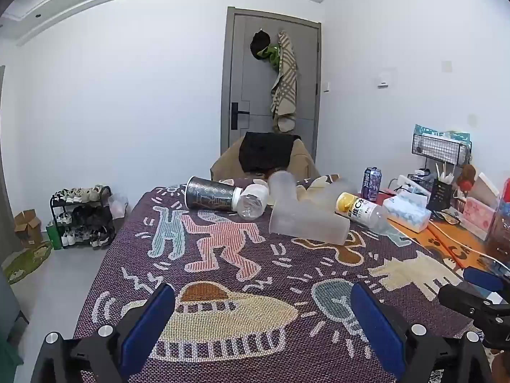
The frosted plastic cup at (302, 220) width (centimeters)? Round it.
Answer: 7
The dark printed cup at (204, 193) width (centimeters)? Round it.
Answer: 7
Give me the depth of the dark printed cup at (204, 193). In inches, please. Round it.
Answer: 21
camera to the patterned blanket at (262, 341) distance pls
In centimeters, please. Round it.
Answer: 23
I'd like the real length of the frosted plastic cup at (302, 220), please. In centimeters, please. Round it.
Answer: 15
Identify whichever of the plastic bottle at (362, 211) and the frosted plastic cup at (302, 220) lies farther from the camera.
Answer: plastic bottle
